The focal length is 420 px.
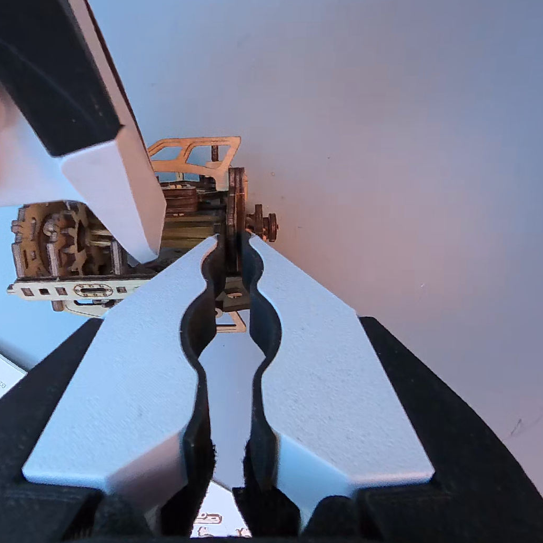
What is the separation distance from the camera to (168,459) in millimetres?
67

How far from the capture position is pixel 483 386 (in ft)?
0.753

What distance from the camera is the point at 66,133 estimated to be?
7.5cm

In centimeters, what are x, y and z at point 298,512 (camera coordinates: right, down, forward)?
(1.3, 13.6, 23.8)

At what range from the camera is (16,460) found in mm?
63

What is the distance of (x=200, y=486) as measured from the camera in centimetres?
23.5

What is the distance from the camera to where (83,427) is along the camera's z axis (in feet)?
0.226

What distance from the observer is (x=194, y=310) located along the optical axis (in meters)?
0.097

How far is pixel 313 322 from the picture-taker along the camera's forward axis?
3.75 inches

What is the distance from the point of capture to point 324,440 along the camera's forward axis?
0.229 feet

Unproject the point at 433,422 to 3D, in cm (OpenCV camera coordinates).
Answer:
(2.7, 2.6, 7.4)

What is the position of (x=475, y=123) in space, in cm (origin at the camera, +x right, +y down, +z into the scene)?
(9.3, -6.8, 20.7)
